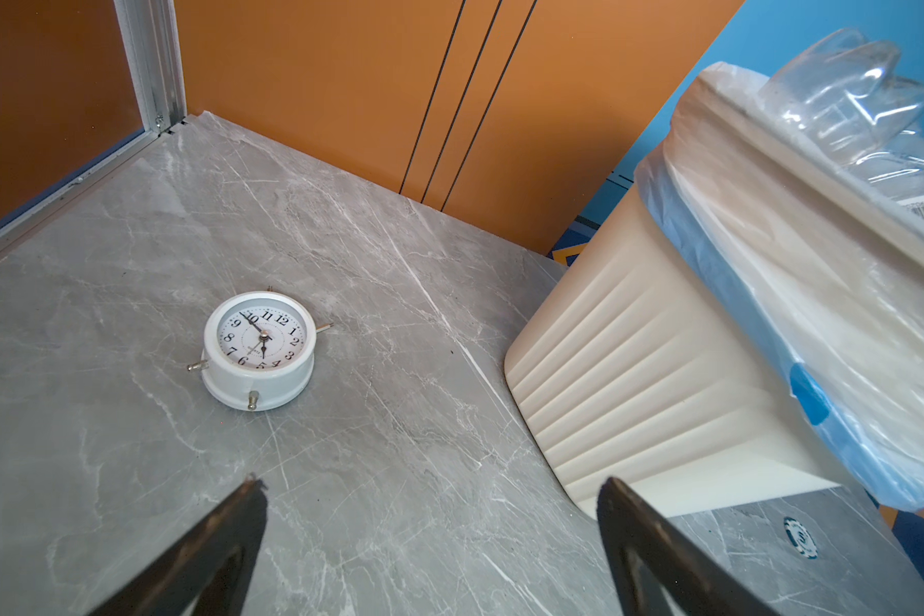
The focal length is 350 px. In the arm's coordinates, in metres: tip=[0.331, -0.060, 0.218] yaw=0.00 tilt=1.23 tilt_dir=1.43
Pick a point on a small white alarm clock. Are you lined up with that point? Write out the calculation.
Small white alarm clock: at (258, 337)
Where the gripper would land if it went straight down: (315, 586)
Gap right in the picture ≈ -0.083 m
Gap up in the picture ≈ 0.146 m
Picture right, in the arm's axes = (cos(yaw), sin(yaw)) = (cos(0.00), sin(0.00)) = (1.000, 0.000)
Picture up, in the arm's axes = (-sin(yaw), cos(yaw)) = (0.000, 1.000)
Move = gap right × picture right + gap up × picture up = -0.083 × (1.000, 0.000) + 0.146 × (0.000, 1.000) = (-0.083, 0.146) m
Goal = tip + move = (0.331, -0.060) + (-0.083, 0.146) = (0.248, 0.086) m
Distance to move = √((-0.083)² + 0.146²) = 0.168 m
Lined up (within 0.02 m)? 0.168 ≥ 0.02, so no
